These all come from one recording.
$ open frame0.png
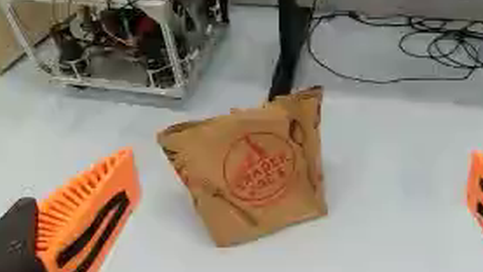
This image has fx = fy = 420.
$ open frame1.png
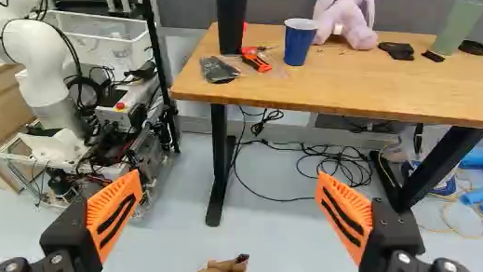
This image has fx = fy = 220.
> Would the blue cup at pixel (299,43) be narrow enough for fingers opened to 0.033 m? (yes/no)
No.
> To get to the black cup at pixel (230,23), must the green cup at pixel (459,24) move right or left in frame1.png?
left
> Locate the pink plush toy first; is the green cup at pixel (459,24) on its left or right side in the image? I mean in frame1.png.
right
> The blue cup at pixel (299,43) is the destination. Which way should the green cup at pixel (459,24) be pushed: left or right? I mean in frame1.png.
left
